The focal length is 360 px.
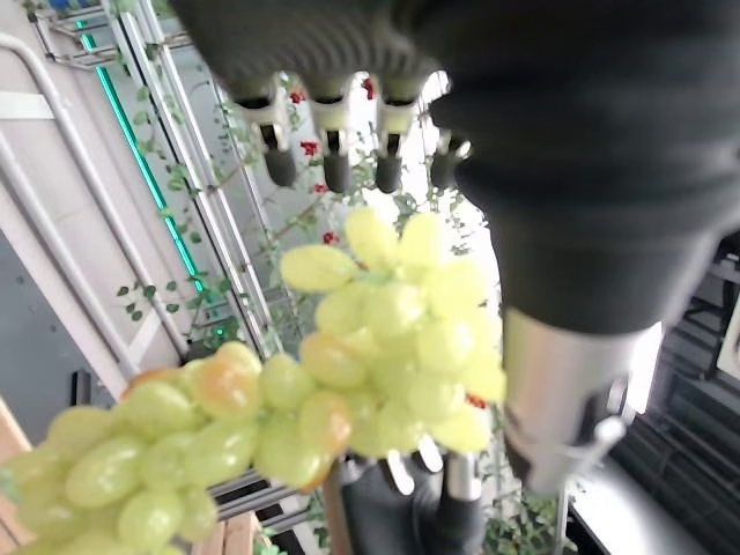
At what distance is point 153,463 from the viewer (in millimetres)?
99

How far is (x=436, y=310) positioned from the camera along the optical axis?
0.327 ft

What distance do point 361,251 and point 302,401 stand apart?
0.157ft

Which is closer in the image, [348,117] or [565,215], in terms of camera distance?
[565,215]

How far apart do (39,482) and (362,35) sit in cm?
14.5

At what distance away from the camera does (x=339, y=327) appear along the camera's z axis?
0.096 m

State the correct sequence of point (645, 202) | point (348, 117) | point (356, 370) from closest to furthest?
point (645, 202) < point (356, 370) < point (348, 117)

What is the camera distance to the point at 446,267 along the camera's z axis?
0.108 meters

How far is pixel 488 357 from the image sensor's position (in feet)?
0.328

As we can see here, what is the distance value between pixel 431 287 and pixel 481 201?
37 millimetres

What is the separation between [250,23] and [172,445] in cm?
10.5

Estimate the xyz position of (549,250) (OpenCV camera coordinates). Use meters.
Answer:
(0.032, -0.009, 0.067)

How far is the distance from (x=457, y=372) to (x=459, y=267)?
0.105 feet

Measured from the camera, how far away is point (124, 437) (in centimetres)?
10.4

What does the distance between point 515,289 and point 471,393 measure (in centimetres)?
3.9

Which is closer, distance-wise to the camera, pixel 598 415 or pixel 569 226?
pixel 569 226

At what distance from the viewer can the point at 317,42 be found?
0.075m

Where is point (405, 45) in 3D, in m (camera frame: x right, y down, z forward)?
(0.006, -0.053, 0.076)

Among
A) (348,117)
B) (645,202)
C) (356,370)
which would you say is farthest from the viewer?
(348,117)

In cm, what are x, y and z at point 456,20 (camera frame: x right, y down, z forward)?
(1.2, -4.4, 5.7)

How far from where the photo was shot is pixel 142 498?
0.319 ft

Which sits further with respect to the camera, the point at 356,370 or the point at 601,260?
the point at 356,370

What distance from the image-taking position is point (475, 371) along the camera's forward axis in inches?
3.94
